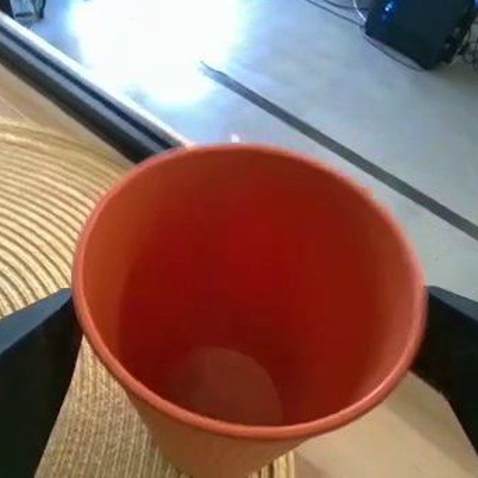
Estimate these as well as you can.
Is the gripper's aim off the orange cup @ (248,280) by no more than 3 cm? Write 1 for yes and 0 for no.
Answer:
1
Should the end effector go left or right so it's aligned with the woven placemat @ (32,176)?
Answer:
Left!
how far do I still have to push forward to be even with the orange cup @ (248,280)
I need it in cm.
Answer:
3.8 cm or so.
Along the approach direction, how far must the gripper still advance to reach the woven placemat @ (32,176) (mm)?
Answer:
Estimated 159 mm.
